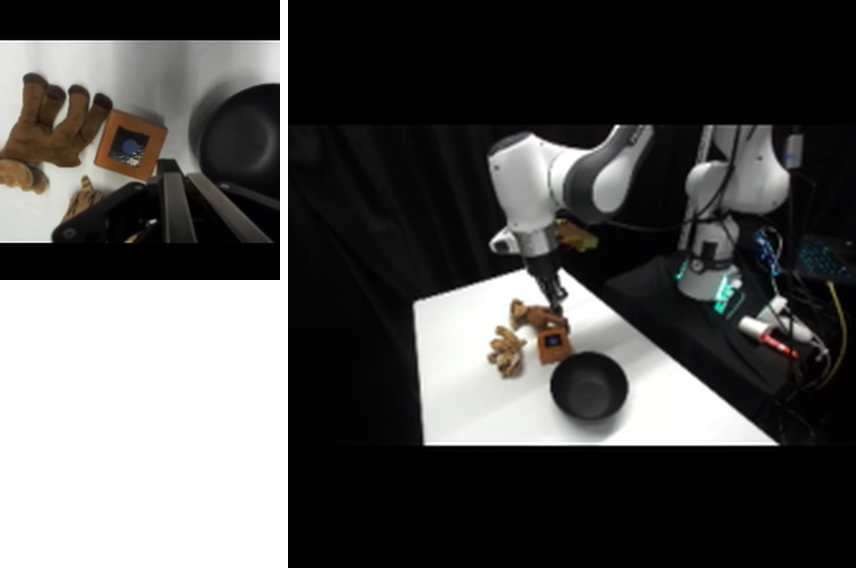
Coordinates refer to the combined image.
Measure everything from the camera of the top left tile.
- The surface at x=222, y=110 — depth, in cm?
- Roughly 32.3cm from the viewpoint.
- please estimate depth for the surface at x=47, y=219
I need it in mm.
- Estimated at 346mm.
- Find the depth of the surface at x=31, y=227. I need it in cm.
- About 34.7cm.
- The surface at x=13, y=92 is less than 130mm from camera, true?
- Nope.
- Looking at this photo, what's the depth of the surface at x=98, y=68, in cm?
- About 31.0cm.
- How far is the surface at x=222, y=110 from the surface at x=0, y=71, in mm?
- Around 362mm.
